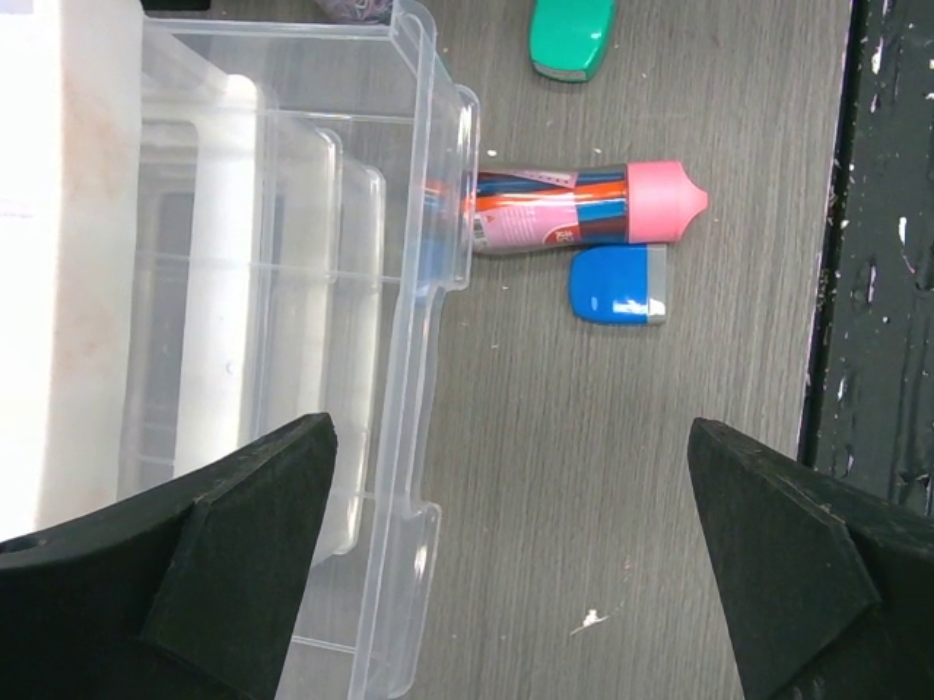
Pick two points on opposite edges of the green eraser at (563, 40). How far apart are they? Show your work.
Real size ≈ 4.3 cm
Endpoints: (530, 40), (607, 40)
Size in pixels = 607 − 530 = 77 px
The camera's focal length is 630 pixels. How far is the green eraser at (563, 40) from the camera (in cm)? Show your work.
Distance from the camera = focal length × real size ÷ size in pixels = 630 × 4.3 ÷ 77 = 35.2 cm
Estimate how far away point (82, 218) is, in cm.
17.6
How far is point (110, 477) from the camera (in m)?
0.19
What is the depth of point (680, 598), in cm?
35.3
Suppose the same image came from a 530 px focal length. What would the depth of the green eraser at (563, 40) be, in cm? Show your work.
Distance from the camera = focal length × real size ÷ size in pixels = 530 × 4.3 ÷ 77 = 29.6 cm
